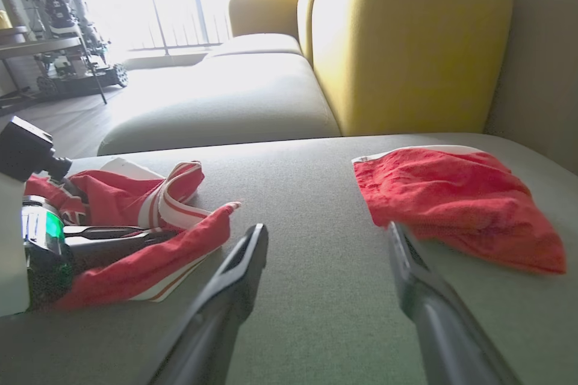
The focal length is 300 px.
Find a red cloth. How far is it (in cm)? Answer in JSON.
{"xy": [441, 192], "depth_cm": 27.4}
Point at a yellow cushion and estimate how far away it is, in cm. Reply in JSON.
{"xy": [411, 21], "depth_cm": 55.5}
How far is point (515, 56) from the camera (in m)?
0.59
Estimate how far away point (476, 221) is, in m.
0.24
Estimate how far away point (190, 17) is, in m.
3.47
